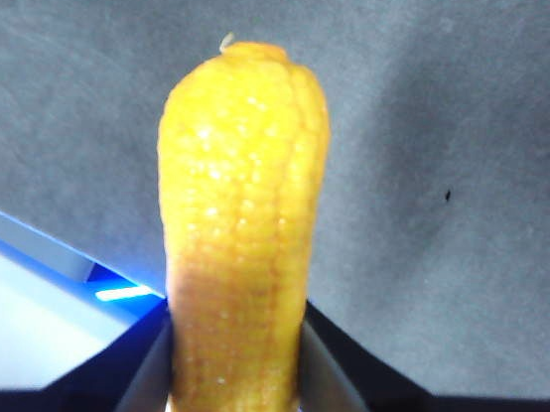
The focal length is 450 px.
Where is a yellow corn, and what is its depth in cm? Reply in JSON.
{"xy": [244, 124], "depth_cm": 9.3}
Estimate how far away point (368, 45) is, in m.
0.268
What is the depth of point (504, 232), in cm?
25.6
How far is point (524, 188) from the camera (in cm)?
25.4
